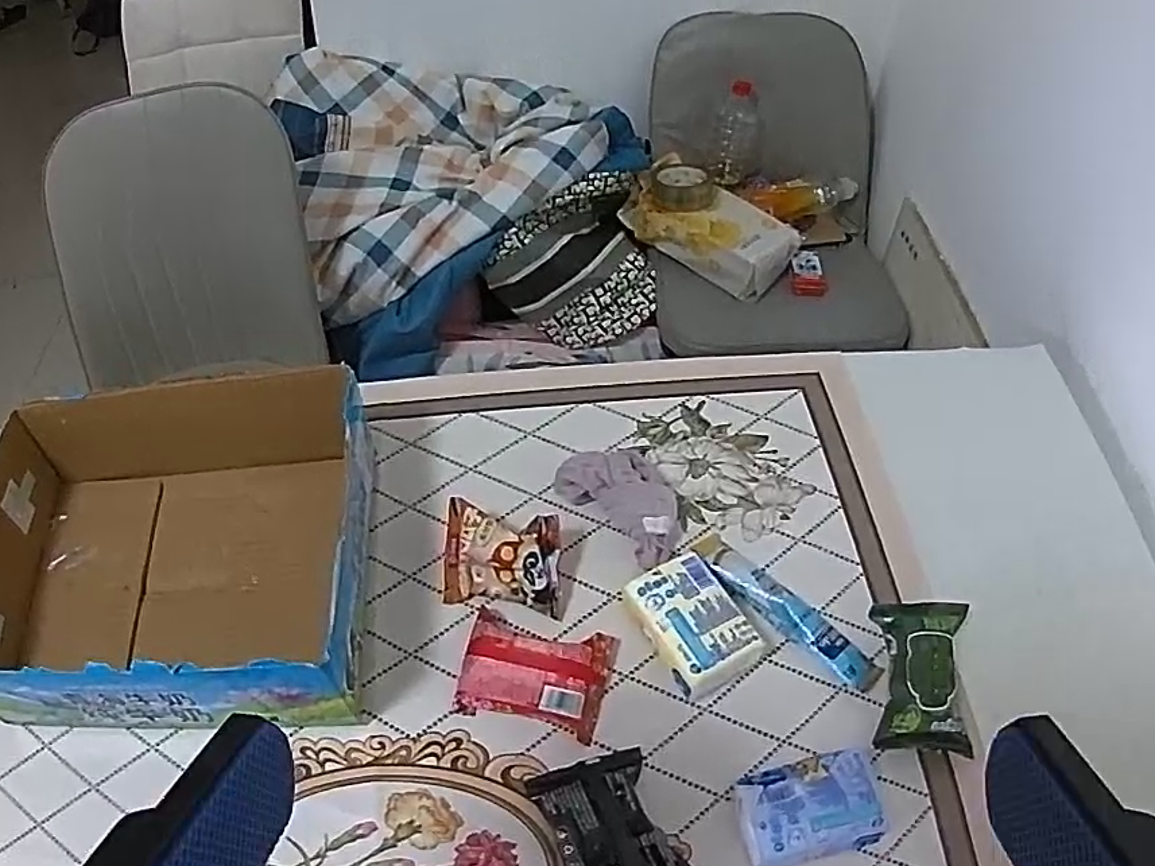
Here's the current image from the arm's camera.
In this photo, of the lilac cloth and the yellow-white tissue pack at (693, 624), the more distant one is the lilac cloth.
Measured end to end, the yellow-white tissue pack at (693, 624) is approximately 9.7 cm.
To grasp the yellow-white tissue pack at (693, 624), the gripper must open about 6.5 cm.
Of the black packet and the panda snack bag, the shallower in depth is the black packet.
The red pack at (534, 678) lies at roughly 55.1 cm from the camera.
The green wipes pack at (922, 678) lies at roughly 54.8 cm from the camera.
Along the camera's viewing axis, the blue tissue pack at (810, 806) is 50.1 cm out.
